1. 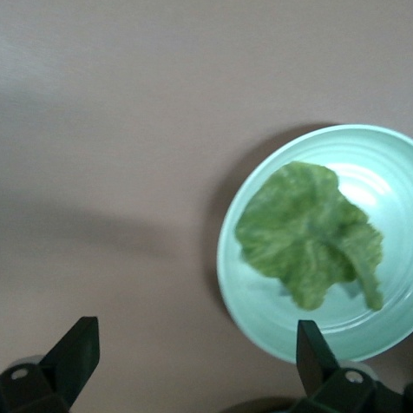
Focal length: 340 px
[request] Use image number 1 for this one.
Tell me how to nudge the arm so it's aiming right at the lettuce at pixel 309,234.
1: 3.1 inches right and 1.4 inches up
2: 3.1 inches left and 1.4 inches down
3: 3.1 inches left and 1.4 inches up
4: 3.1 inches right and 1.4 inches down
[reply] 1: 3.1 inches right and 1.4 inches up
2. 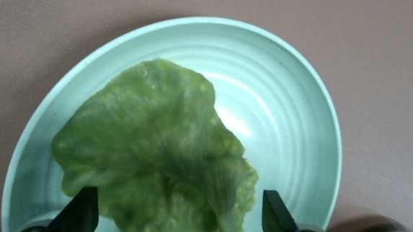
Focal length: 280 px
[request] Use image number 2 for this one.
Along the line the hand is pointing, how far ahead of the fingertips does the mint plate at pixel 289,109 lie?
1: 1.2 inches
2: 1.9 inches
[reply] 1: 1.2 inches
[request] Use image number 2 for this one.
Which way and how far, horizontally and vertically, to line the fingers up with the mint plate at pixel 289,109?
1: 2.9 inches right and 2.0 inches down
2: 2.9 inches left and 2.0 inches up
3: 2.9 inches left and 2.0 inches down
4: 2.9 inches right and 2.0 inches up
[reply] 4: 2.9 inches right and 2.0 inches up
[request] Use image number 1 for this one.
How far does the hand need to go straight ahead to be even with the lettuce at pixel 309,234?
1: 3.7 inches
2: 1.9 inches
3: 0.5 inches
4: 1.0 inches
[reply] 1: 3.7 inches
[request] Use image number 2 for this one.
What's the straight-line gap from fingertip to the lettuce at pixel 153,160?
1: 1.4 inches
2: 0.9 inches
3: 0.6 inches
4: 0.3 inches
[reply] 1: 1.4 inches
